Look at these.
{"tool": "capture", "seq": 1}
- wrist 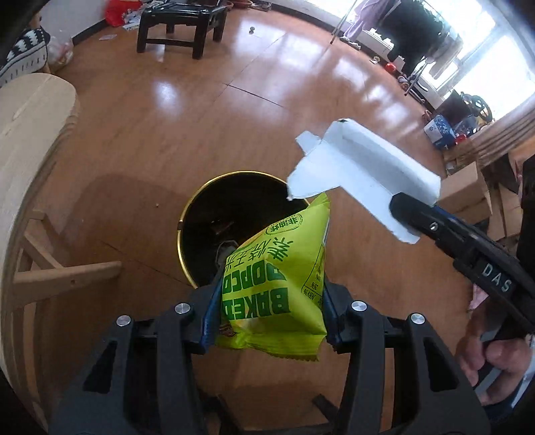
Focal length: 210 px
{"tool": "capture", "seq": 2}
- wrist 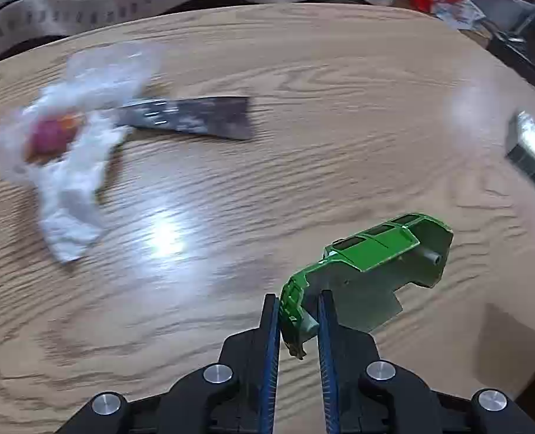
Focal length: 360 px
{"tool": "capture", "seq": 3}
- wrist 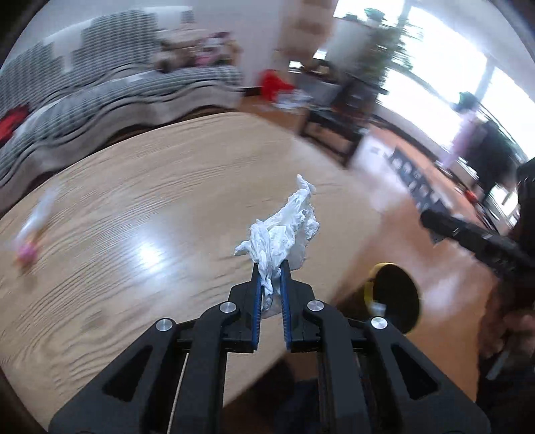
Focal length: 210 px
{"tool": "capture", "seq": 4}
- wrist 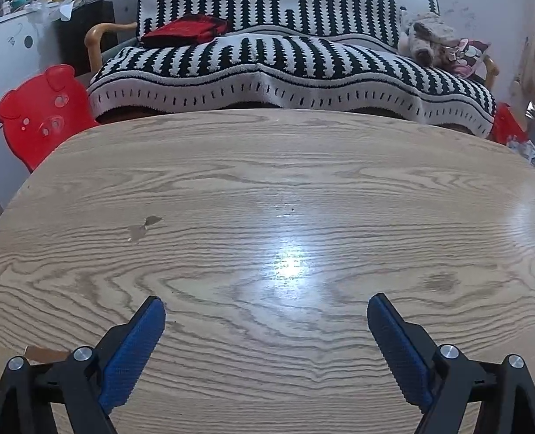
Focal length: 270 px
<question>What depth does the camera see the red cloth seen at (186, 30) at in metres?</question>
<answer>around 0.814 meters</answer>
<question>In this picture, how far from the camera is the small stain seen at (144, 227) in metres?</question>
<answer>around 0.267 meters</answer>
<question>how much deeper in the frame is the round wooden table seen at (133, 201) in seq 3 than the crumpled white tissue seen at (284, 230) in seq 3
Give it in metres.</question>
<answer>around 0.164 meters</answer>
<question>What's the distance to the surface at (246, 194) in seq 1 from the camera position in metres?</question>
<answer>around 0.422 meters</answer>
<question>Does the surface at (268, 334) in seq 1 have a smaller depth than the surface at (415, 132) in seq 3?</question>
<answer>yes</answer>
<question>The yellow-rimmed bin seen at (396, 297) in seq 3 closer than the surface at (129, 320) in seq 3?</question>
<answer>no</answer>
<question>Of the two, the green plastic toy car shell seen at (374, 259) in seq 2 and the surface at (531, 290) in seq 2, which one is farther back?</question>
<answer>the surface at (531, 290) in seq 2</answer>
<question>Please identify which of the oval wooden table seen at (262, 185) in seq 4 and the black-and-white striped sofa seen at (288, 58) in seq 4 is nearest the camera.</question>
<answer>the oval wooden table</answer>
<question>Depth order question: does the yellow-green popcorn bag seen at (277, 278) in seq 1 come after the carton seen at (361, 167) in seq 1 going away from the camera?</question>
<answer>no</answer>
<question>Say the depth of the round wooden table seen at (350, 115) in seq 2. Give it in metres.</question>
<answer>around 0.320 meters</answer>
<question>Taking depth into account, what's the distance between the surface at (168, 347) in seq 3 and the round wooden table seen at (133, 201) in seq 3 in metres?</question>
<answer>around 0.303 meters</answer>
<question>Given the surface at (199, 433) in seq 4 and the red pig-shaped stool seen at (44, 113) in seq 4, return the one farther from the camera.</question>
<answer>the red pig-shaped stool seen at (44, 113) in seq 4</answer>
